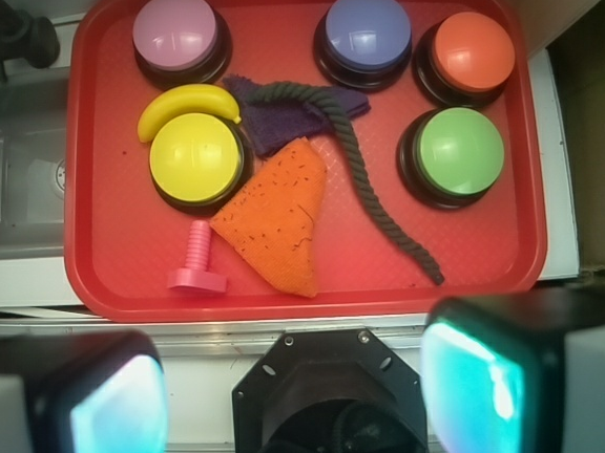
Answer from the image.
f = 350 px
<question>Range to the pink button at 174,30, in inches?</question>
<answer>10.9 in from the camera.</answer>
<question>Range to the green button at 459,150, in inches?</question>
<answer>10.6 in from the camera.</answer>
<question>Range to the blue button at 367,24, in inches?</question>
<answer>10.7 in from the camera.</answer>
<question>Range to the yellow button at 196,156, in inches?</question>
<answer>10.5 in from the camera.</answer>
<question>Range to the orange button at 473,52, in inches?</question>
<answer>10.7 in from the camera.</answer>
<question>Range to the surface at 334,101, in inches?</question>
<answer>11.0 in from the camera.</answer>
